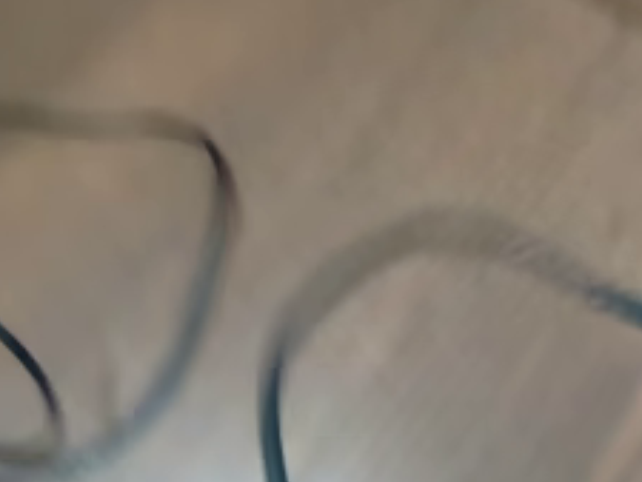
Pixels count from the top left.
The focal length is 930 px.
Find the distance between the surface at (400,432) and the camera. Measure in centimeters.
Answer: 45.0
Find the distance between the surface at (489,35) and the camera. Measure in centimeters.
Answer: 54.1
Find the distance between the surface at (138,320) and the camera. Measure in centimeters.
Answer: 48.8
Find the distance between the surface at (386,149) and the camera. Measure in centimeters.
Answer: 51.7
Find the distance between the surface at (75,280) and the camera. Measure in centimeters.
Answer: 50.2
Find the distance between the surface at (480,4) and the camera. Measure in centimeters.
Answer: 55.2
